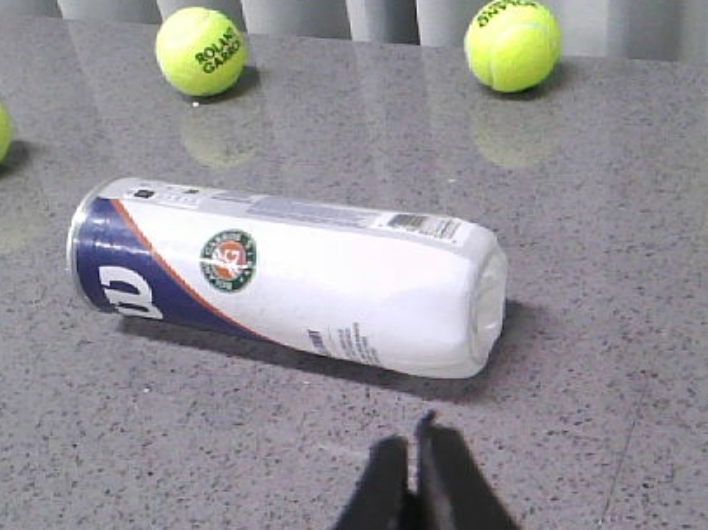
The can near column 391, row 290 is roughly 67 millimetres across.
